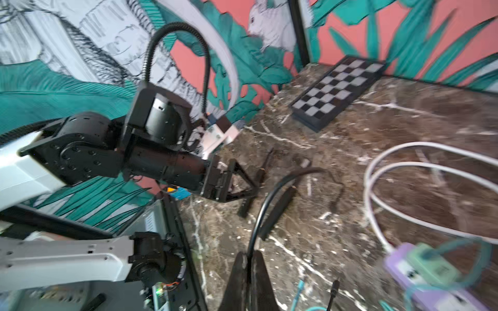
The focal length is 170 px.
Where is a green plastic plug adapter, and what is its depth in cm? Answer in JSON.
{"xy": [429, 263], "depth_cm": 21.3}
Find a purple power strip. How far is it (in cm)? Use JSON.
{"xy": [434, 300], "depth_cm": 22.7}
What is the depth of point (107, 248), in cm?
32.5
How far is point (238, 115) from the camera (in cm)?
69.8
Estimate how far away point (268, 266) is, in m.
0.365
